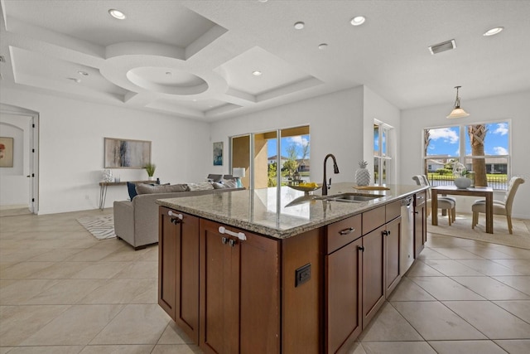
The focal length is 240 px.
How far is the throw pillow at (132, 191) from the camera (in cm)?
379.3
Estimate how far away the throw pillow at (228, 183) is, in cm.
442.2
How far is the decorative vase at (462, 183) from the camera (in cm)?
439.8
